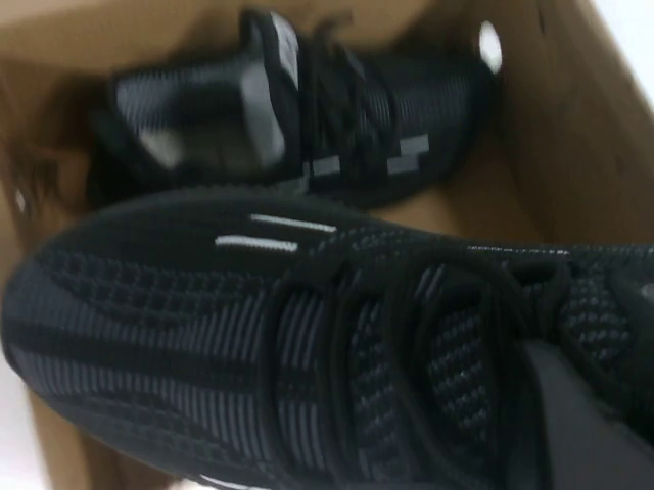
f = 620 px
Input: the depth at the box at 573,121? Answer in a sentence.
Output: The box at 573,121 sits about 366 millimeters away.
Input: What depth would a depth sensor at the camera report for the point at 43,80? Answer in a sentence.
Output: The depth is 306 millimeters.
Input: I'd like to know the distance between the box at 573,121 and the point at 268,148. Tell me briefly.
Output: 181 millimeters
Input: Estimate the distance from the camera to the point at 96,16. Answer in a sentence.
Output: The camera is 285 millimeters from the point at 96,16.
Input: Estimate how far from the lens the point at 500,70 is. Answer in a sentence.
Output: That's 409 millimeters.
Input: What's the camera depth reading for the point at 268,148? Tell me briefly.
Output: Approximately 331 millimeters.
